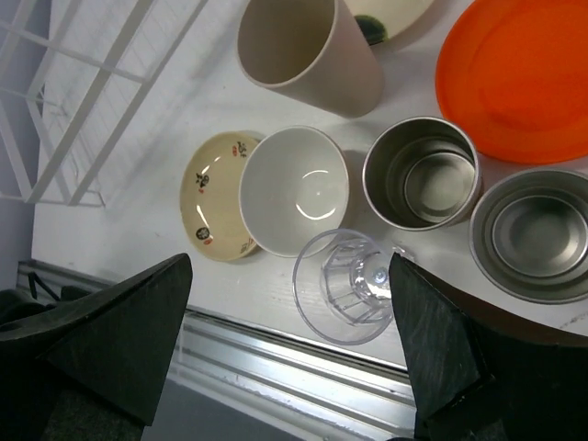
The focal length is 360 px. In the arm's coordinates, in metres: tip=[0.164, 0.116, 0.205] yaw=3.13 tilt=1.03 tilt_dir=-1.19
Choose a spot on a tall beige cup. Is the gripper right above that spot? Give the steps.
Tall beige cup: pixel (303, 50)
Where the gripper would land: (419, 246)
Offset right in the image ≈ -0.082 m
Offset up in the image ≈ 0.172 m
Image right, in the arm's axes = (cos(yaw), sin(yaw)) = (cos(3.13), sin(3.13)) = (-1.000, 0.012)
Image up, in the arm's axes = (-sin(yaw), cos(yaw)) = (-0.012, -1.000)
Move = offset right × image right + offset up × image up = -0.082 × (-1.000, 0.012) + 0.172 × (-0.012, -1.000) = (0.080, -0.173) m
Goal = tip + move = (0.164, 0.116) + (0.080, -0.173) = (0.244, -0.057) m
Distance to move = √(0.080² + (-0.173)²) = 0.191 m
Lined up (within 0.02 m)? 0.191 ≥ 0.02, so no
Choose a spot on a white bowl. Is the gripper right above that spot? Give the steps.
White bowl: pixel (295, 179)
Where the gripper would land: (419, 246)
Offset right in the image ≈ -0.128 m
Offset up in the image ≈ 0.069 m
Image right, in the arm's axes = (cos(yaw), sin(yaw)) = (cos(3.13), sin(3.13)) = (-1.000, 0.012)
Image up, in the arm's axes = (-sin(yaw), cos(yaw)) = (-0.012, -1.000)
Move = offset right × image right + offset up × image up = -0.128 × (-1.000, 0.012) + 0.069 × (-0.012, -1.000) = (0.127, -0.071) m
Goal = tip + move = (0.164, 0.116) + (0.127, -0.071) = (0.291, 0.045) m
Distance to move = √(0.127² + (-0.071)²) = 0.145 m
Lined up (within 0.02 m)? 0.145 ≥ 0.02, so no
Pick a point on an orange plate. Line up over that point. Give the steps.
Orange plate: pixel (513, 62)
Where the gripper would land: (419, 246)
Offset right in the image ≈ 0.074 m
Offset up in the image ≈ 0.146 m
Image right, in the arm's axes = (cos(yaw), sin(yaw)) = (cos(3.13), sin(3.13)) = (-1.000, 0.012)
Image up, in the arm's axes = (-sin(yaw), cos(yaw)) = (-0.012, -1.000)
Move = offset right × image right + offset up × image up = 0.074 × (-1.000, 0.012) + 0.146 × (-0.012, -1.000) = (-0.076, -0.145) m
Goal = tip + move = (0.164, 0.116) + (-0.076, -0.145) = (0.088, -0.029) m
Distance to move = √((-0.076)² + (-0.145)²) = 0.164 m
Lined up to begin with (within 0.02 m)? 0.164 ≥ 0.02, so no
